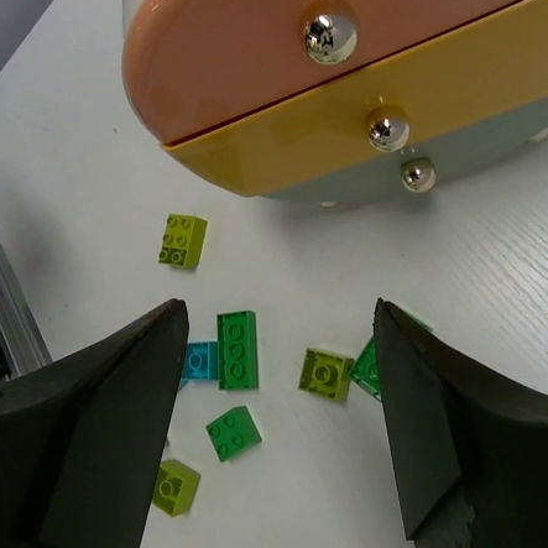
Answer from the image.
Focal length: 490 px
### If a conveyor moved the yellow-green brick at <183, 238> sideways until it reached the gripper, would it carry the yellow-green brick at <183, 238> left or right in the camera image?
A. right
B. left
A.

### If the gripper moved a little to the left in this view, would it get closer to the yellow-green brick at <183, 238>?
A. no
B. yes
B.

